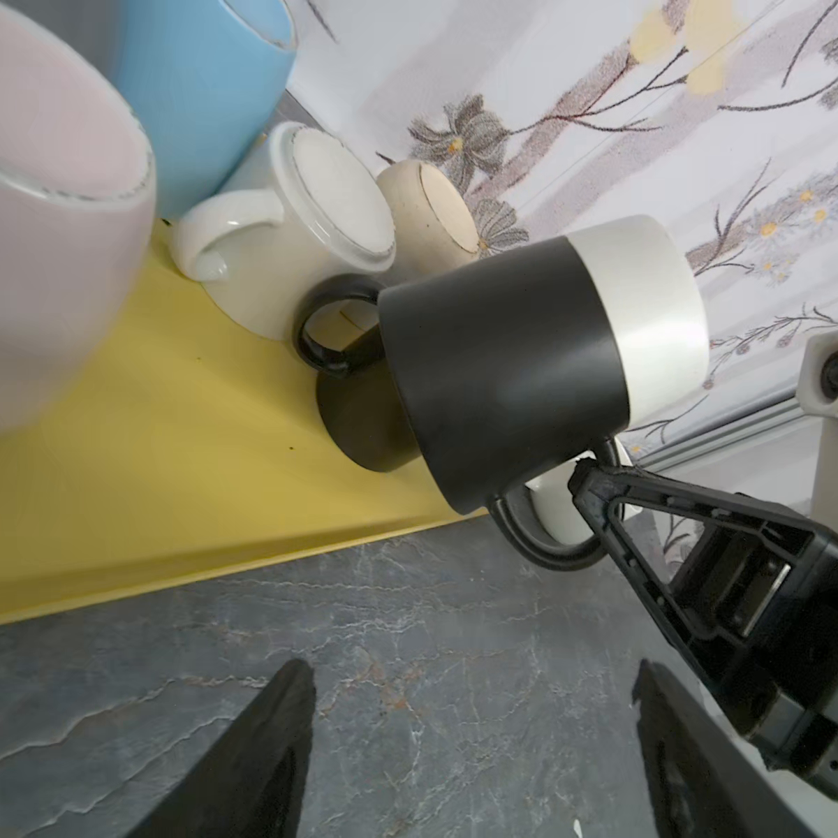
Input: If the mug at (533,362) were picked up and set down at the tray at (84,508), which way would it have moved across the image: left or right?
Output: Left.
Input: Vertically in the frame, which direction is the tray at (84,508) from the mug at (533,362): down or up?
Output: Down.
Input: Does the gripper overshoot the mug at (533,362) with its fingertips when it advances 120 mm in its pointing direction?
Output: Yes.
